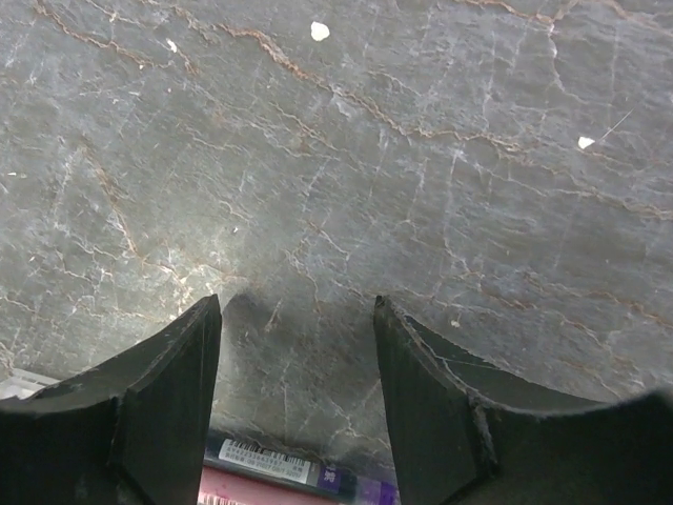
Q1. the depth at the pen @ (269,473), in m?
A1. 0.145

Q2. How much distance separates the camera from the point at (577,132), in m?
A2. 0.156

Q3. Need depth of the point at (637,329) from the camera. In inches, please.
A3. 6.0

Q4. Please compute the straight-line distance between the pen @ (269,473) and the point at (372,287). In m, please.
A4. 0.070

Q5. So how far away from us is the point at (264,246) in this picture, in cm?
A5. 15.9

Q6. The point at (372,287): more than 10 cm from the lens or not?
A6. yes

